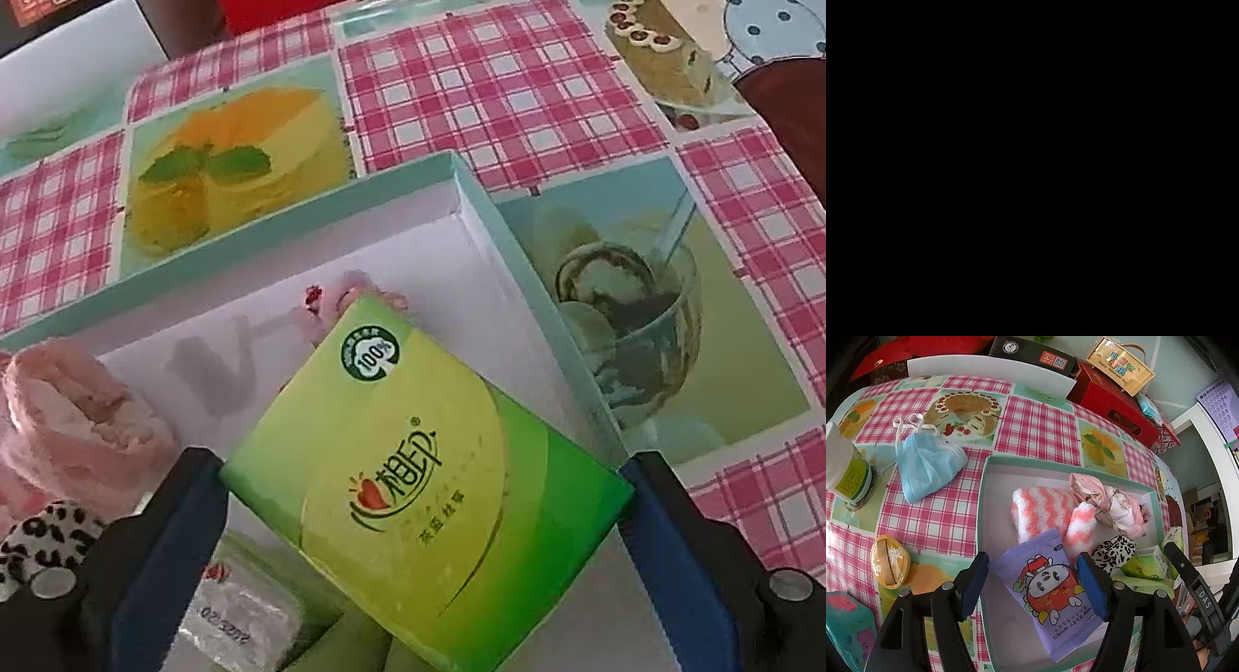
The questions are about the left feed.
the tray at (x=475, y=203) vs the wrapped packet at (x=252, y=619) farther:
the tray
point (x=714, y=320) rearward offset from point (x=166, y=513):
10 centimetres
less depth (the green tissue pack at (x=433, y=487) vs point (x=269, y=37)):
the green tissue pack at (x=433, y=487)
